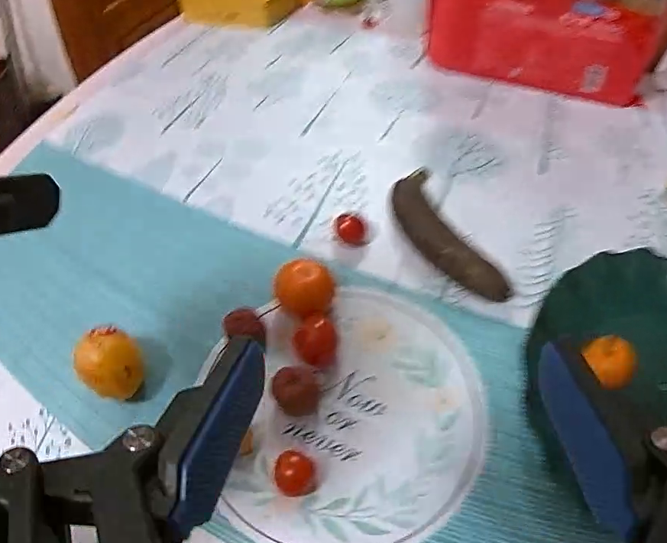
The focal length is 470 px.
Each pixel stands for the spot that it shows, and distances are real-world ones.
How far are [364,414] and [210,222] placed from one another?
216 mm

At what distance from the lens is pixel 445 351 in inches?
12.67

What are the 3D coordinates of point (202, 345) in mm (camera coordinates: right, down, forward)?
(-98, 56, 337)

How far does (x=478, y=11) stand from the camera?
0.435 metres

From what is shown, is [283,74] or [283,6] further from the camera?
[283,6]

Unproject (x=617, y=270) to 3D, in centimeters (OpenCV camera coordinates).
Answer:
(22.3, 0.4, 32.1)

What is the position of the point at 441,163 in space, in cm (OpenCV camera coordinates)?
(10.4, -10.4, 43.3)

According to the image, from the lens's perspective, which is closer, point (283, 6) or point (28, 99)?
point (283, 6)

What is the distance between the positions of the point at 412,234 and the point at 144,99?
39.6cm

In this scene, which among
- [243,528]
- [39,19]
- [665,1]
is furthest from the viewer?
[39,19]

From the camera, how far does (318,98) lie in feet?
1.657

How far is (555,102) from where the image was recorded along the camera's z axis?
0.488 meters

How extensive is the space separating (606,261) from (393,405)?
200 millimetres

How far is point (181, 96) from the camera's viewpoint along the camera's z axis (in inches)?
20.80

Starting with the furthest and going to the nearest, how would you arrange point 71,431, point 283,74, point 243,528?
point 283,74 → point 71,431 → point 243,528

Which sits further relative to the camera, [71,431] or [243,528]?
[71,431]

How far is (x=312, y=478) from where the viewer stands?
264mm

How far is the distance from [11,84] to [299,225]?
4.452 ft

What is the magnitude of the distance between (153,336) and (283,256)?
12.4cm

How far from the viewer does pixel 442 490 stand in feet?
0.870

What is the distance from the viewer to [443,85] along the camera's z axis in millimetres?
513

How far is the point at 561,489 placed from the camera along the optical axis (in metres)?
0.253

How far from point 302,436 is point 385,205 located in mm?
210
